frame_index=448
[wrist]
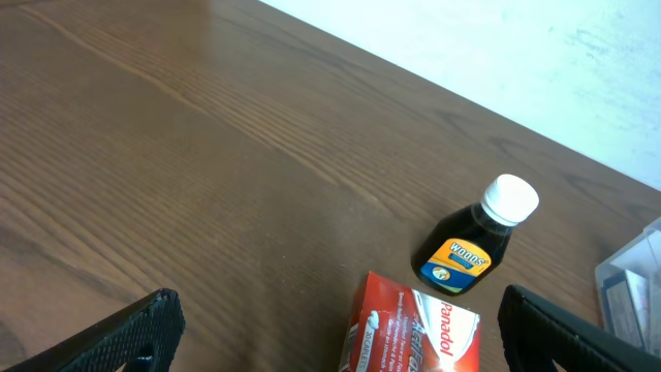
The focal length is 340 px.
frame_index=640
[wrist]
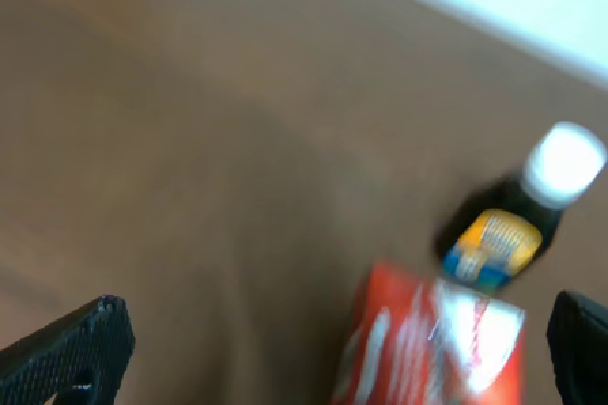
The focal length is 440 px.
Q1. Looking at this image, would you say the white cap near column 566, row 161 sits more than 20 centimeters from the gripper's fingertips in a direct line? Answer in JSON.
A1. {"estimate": false}

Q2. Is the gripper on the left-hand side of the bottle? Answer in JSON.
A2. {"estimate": true}

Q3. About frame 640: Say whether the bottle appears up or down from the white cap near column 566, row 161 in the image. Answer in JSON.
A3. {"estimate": "down"}

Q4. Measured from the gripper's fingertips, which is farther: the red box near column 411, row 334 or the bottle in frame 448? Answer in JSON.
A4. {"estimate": "bottle"}

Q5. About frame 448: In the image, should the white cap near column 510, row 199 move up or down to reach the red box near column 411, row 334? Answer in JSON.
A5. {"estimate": "down"}

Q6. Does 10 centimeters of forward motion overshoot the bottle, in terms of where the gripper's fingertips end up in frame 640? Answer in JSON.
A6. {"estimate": false}

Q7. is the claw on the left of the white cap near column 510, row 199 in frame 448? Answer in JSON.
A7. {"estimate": true}

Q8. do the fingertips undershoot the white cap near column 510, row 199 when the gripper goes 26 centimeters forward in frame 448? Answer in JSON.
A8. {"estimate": false}

